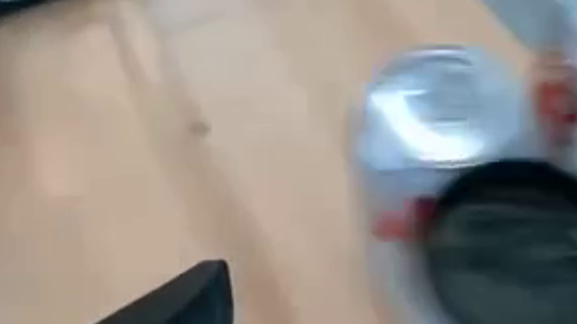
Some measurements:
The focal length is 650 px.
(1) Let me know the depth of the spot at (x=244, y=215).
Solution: ~0.522m
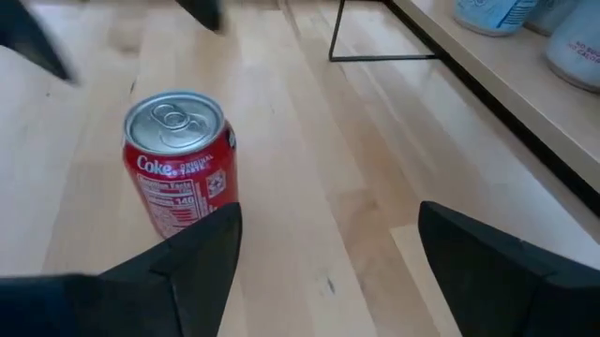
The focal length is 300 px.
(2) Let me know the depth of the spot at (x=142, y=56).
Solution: ~0.428m
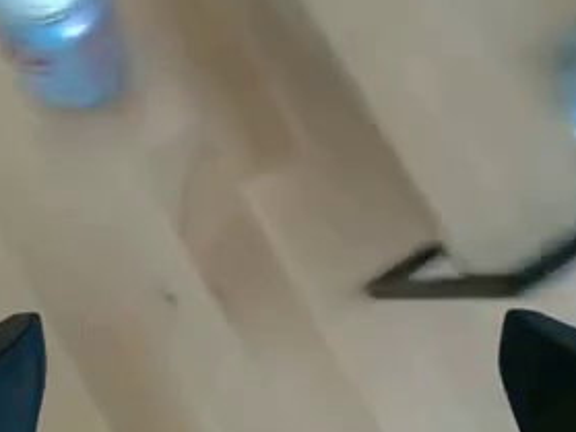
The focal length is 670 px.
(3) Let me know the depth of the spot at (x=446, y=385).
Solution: ~0.420m
